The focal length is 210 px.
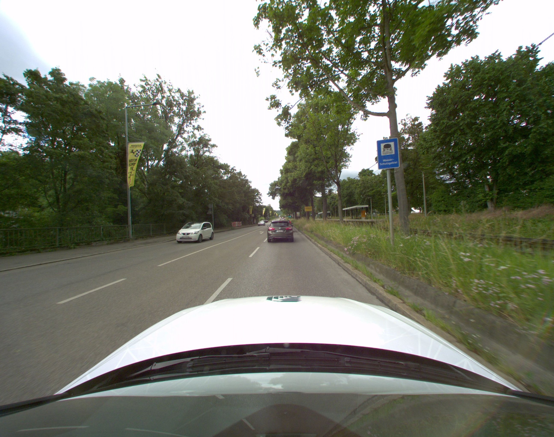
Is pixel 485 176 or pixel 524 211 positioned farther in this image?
pixel 485 176

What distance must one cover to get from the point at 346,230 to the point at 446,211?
19.1m

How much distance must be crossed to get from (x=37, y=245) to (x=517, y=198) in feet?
103

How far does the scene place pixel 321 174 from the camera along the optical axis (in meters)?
19.0

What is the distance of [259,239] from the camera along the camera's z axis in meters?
16.1

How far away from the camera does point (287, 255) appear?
870 centimetres

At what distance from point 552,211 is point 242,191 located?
140 ft

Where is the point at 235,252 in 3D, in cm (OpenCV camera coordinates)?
(-209, 160, 953)

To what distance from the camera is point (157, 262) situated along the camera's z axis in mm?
7491

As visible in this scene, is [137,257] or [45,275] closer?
[45,275]

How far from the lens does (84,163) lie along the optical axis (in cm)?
1200

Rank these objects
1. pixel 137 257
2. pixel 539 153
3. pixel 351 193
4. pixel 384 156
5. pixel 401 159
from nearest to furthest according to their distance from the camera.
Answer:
pixel 384 156 < pixel 401 159 < pixel 137 257 < pixel 539 153 < pixel 351 193

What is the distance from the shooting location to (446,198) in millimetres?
21870

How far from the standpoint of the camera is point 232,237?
731 inches

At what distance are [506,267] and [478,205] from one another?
20629mm

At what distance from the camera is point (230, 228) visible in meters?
36.4

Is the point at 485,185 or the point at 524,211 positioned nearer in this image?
the point at 524,211

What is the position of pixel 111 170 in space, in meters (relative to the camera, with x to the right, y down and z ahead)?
(-11.93, -3.28, 14.63)

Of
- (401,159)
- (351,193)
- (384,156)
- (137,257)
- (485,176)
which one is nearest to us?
(384,156)

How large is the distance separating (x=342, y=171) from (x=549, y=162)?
1316cm

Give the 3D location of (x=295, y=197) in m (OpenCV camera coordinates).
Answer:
(2.74, -3.67, 38.50)

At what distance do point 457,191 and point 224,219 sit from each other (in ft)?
112

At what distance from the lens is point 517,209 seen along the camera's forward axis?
15.4m
